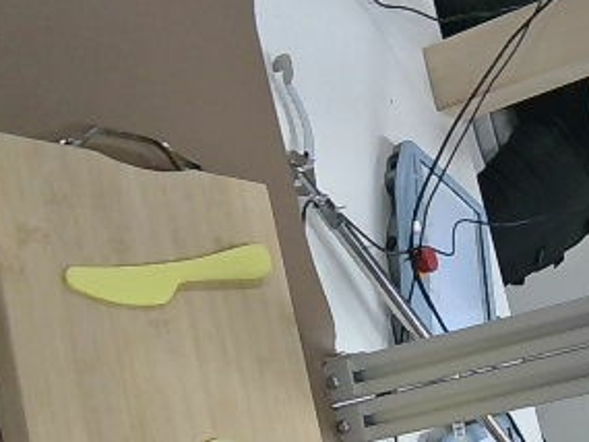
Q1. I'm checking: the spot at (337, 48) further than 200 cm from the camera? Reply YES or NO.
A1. NO.

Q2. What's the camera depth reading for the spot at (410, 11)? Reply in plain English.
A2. The camera is 134.6 cm from the spot at (410, 11).

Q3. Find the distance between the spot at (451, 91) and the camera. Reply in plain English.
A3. Estimated at 132.3 cm.

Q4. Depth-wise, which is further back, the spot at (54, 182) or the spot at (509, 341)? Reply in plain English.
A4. The spot at (509, 341) is the more distant one.

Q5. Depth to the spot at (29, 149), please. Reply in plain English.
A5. The camera is 50.3 cm from the spot at (29, 149).

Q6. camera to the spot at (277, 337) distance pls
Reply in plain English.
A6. 63.1 cm, roughly.

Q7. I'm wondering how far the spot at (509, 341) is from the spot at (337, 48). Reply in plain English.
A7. I'd say 58.6 cm.

